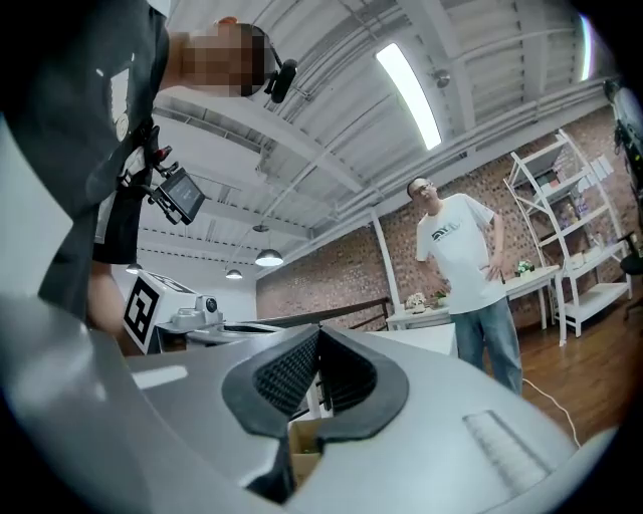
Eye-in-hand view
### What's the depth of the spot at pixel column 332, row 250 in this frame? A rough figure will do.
321 centimetres.

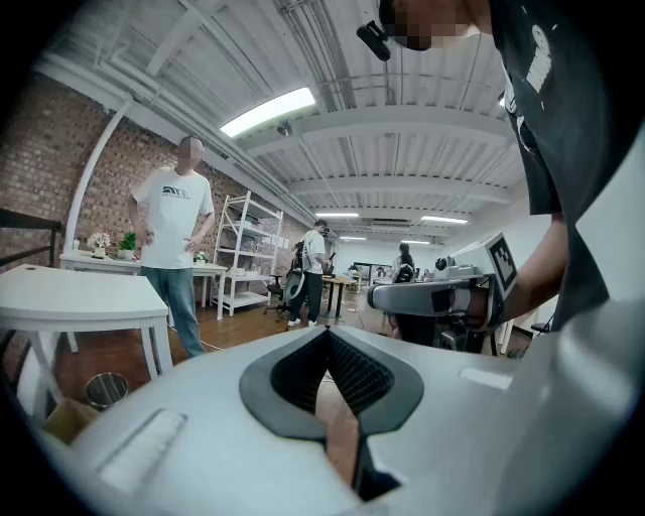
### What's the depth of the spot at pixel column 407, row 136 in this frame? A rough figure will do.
161 centimetres.

